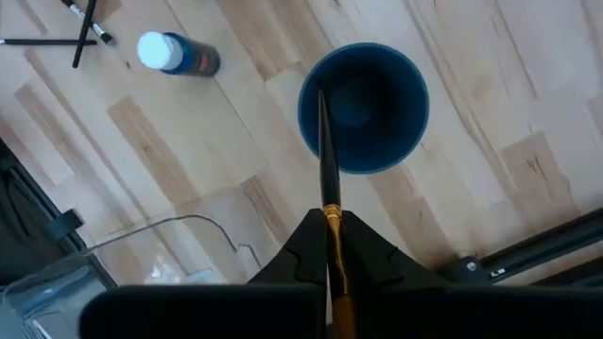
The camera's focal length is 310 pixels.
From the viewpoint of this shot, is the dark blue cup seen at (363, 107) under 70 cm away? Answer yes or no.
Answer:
yes
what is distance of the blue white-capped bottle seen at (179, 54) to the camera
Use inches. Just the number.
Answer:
9.5
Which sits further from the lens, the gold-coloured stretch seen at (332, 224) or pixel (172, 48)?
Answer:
pixel (172, 48)
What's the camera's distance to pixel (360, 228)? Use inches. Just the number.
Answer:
3.5
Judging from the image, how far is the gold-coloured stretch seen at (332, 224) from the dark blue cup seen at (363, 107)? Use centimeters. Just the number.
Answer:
22.4
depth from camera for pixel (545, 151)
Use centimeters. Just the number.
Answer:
31.4
